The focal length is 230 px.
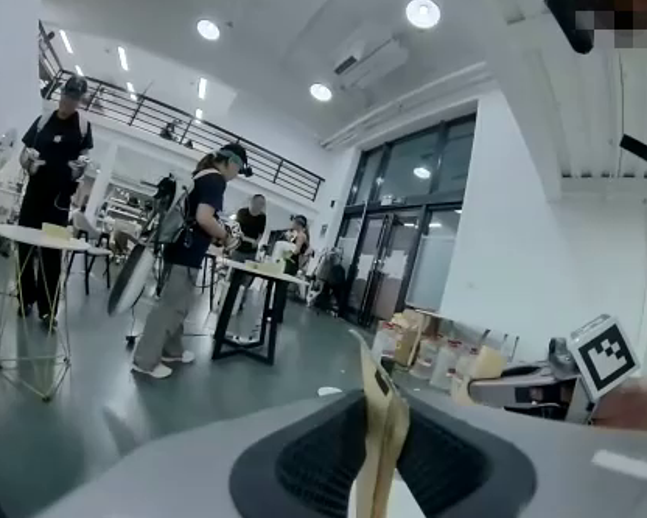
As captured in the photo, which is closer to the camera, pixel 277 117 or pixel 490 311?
pixel 490 311

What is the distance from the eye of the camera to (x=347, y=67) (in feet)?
12.809

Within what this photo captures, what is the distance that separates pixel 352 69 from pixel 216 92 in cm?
386.9

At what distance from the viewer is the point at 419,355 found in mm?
2400

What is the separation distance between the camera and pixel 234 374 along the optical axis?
5.137 ft

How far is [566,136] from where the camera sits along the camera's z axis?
130.0 cm

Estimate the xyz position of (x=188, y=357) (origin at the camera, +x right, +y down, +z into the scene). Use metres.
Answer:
(-1.029, 0.701, 1.619)

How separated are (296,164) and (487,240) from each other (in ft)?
18.611

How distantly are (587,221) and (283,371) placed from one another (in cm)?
342.9

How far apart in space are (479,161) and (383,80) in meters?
3.291

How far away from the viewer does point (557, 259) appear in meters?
1.763

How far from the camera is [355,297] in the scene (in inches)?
197.40

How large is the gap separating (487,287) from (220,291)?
11.637ft

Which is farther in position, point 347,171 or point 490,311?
point 347,171

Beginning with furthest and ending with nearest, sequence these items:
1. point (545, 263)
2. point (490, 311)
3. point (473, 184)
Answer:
point (473, 184)
point (490, 311)
point (545, 263)

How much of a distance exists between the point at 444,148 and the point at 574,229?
309.5cm

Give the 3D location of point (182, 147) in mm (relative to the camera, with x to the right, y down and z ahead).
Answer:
(-3505, -2717, 5321)

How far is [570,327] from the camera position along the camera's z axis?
1490 millimetres

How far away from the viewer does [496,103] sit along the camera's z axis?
2.846 metres

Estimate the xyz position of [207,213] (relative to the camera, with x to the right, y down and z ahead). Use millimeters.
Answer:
(-643, -251, 1285)

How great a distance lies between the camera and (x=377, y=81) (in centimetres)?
470.1

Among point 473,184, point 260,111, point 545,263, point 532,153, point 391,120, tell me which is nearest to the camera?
point 532,153

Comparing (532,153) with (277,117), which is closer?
(532,153)
